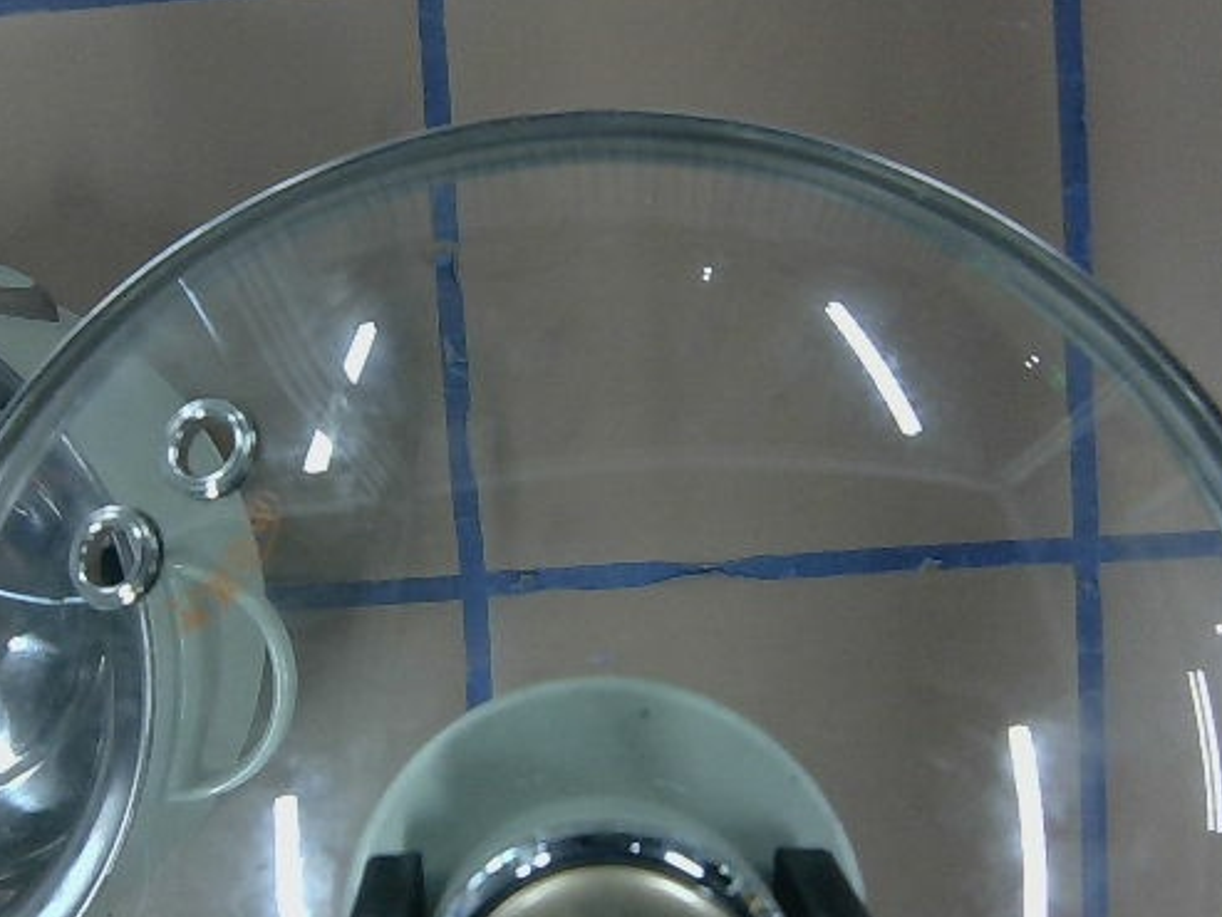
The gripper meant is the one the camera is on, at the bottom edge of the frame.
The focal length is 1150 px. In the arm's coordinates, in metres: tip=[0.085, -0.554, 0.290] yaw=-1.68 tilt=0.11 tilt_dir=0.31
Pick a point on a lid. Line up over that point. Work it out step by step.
Lid: at (586, 432)
Spot straight below the gripper: (595, 915)
Offset right in the image ≈ 0.004 m
Offset up in the image ≈ 0.081 m
Image right, in the arm's axes = (cos(yaw), sin(yaw)) = (cos(-1.68), sin(-1.68)) = (-0.109, -0.994)
Image up, in the arm's axes = (-sin(yaw), cos(yaw)) = (0.994, -0.109)
Move = offset right × image right + offset up × image up = 0.004 × (-0.109, -0.994) + 0.081 × (0.994, -0.109) = (0.080, -0.013) m
Target = tip + move = (0.085, -0.554) + (0.080, -0.013) = (0.165, -0.567) m
Length of the move = √(0.080² + (-0.013)²) = 0.081 m
Lined up before the move (within 0.02 m)? 0.081 ≥ 0.02, so no
